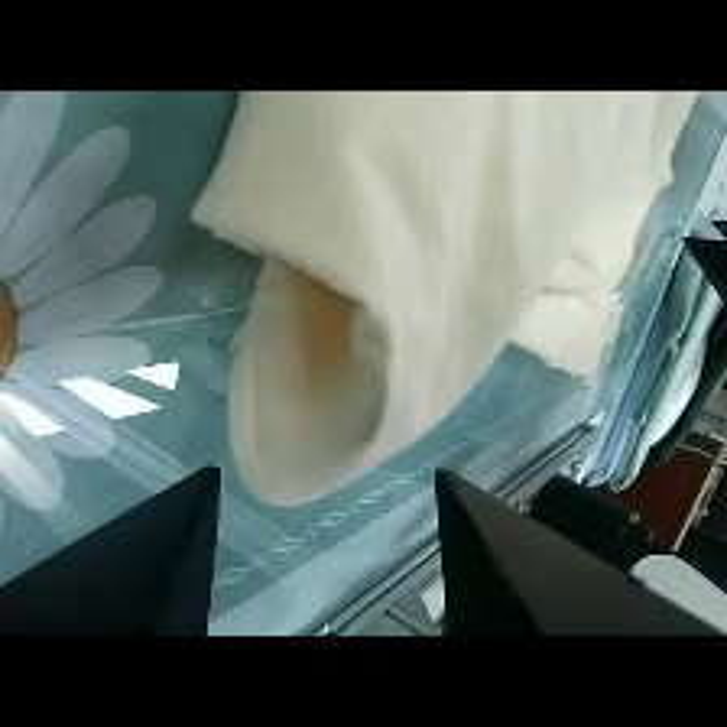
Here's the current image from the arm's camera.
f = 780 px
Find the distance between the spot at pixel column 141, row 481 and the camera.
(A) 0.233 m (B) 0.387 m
(A)
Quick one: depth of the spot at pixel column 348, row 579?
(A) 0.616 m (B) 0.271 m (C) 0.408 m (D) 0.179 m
(C)
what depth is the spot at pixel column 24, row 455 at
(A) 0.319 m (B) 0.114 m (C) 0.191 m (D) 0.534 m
(C)
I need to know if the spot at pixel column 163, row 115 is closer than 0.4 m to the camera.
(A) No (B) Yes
(B)
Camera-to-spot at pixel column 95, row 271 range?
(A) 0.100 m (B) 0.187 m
(B)
